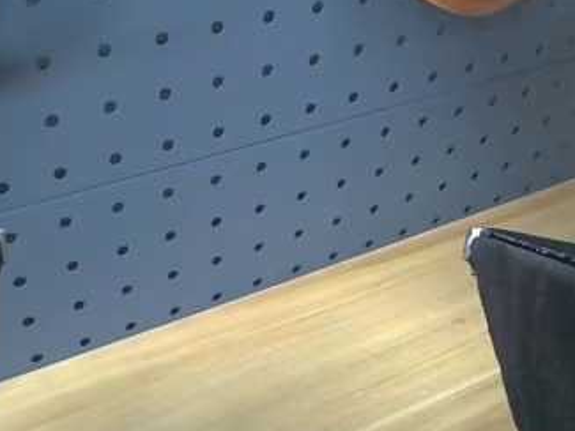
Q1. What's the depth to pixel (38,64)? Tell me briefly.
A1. In this image, the depth of pixel (38,64) is roughly 246 millimetres.

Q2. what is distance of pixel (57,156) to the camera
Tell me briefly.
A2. From the viewpoint of this photo, pixel (57,156) is 271 millimetres away.

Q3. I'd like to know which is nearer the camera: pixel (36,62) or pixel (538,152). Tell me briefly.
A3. Between pixel (538,152) and pixel (36,62), the nearer to the camera turns out to be pixel (36,62).

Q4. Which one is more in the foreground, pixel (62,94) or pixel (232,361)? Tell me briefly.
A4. Depth-wise, of pixel (62,94) and pixel (232,361), the nearer is pixel (62,94).

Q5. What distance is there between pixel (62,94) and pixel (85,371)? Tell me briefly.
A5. Straight-line distance, pixel (62,94) to pixel (85,371): 142 millimetres.

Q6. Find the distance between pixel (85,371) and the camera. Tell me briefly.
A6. Looking through the camera, pixel (85,371) is about 328 millimetres away.

